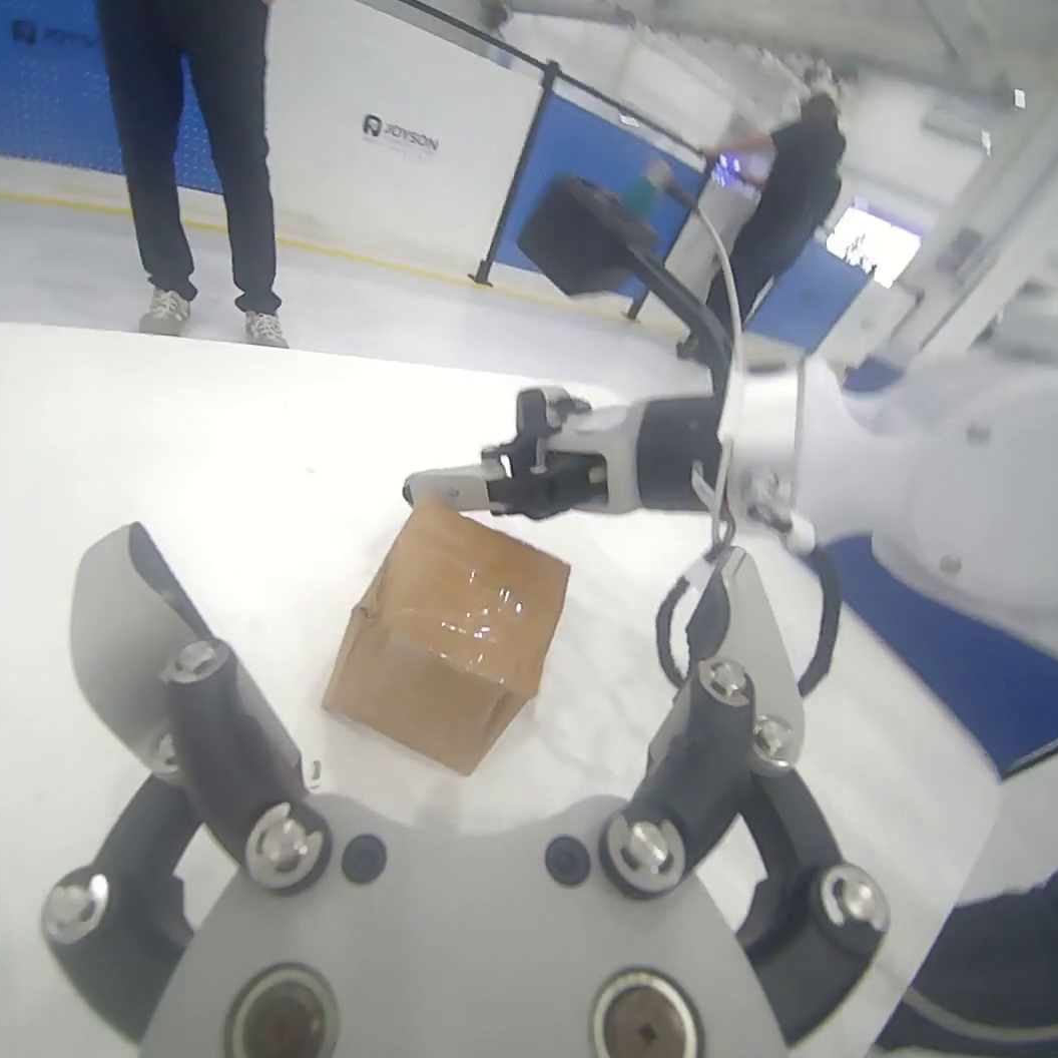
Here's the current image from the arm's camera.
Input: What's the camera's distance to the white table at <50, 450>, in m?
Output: 0.275 meters
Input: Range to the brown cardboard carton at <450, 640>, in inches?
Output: 7.0 inches
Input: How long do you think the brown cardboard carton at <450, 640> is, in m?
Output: 0.107 meters
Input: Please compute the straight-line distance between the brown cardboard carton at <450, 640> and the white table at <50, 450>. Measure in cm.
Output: 27.6 centimeters
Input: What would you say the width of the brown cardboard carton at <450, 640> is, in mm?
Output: 74 millimeters
